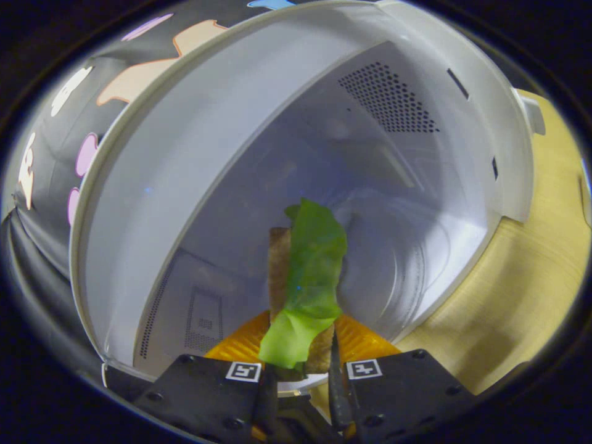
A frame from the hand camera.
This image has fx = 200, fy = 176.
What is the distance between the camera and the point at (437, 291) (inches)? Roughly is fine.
About 5 in from the camera.
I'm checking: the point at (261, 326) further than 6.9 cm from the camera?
yep
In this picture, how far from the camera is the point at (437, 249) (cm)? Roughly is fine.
Looks like 16 cm.
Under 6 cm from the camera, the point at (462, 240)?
nope
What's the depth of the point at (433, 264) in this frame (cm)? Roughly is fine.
Estimated at 16 cm.
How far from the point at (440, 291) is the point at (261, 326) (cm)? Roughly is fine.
That's roughly 16 cm.
